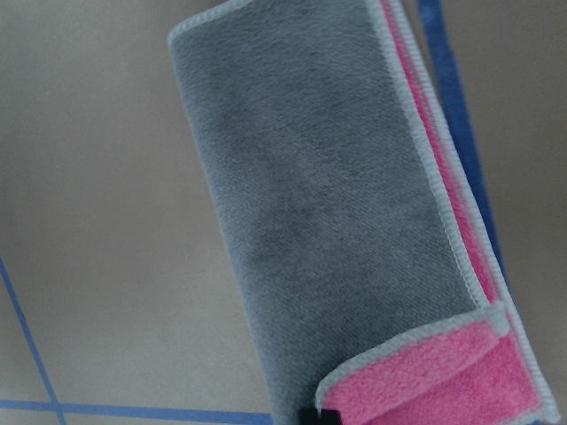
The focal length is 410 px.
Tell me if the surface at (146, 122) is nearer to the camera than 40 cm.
Yep
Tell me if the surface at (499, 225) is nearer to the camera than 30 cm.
Yep
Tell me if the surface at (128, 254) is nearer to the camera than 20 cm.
Nope
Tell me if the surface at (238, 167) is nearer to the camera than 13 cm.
Nope
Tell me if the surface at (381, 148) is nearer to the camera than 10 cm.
Nope
